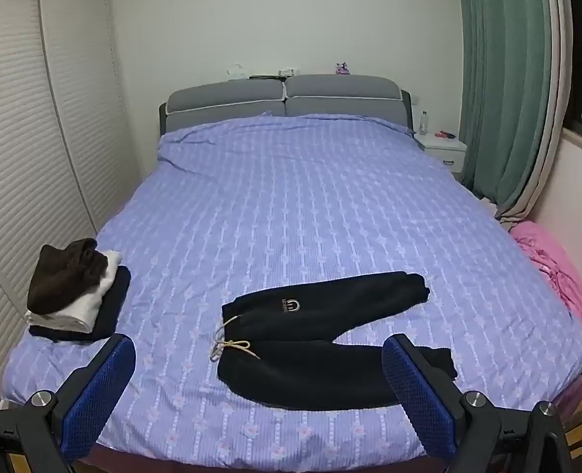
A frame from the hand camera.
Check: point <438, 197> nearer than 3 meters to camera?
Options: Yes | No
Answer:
Yes
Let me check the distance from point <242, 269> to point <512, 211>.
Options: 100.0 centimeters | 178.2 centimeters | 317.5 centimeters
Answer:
178.2 centimeters
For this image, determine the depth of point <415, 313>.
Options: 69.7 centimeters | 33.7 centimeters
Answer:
69.7 centimeters
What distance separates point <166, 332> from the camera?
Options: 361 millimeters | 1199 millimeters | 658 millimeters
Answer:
658 millimeters
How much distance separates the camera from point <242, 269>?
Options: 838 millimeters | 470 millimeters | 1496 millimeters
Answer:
838 millimeters
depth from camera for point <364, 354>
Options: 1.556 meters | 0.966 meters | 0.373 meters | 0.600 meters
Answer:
0.600 meters
